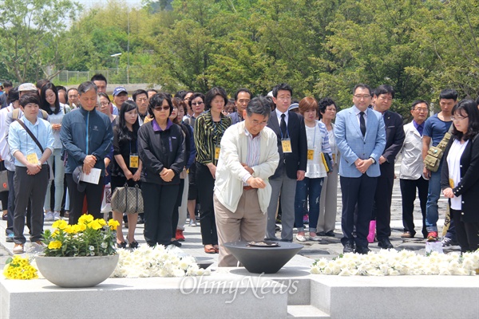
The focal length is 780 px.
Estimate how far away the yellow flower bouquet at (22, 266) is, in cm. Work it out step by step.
Opposite edges: (3, 270), (37, 270)
Real span ≈ 27.3 cm
Apparent span = 37 - 3 = 34 px
Distance from the camera = focal length * real span / apparent span = 780 * 27.3 / 34 = 626.3 cm
